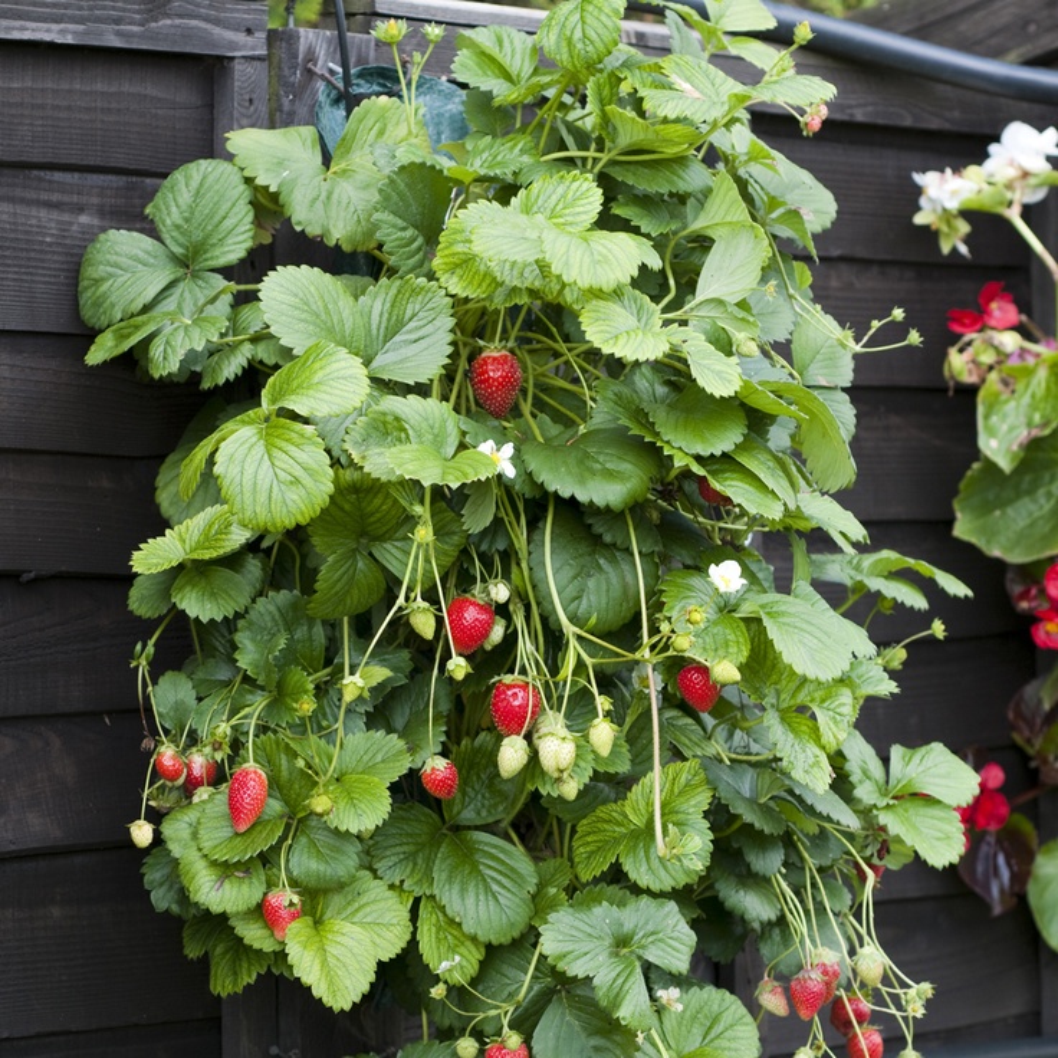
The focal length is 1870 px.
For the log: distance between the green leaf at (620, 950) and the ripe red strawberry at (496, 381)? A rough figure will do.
27 centimeters

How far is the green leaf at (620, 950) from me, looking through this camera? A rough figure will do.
84 centimeters

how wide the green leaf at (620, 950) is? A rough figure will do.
7 centimeters

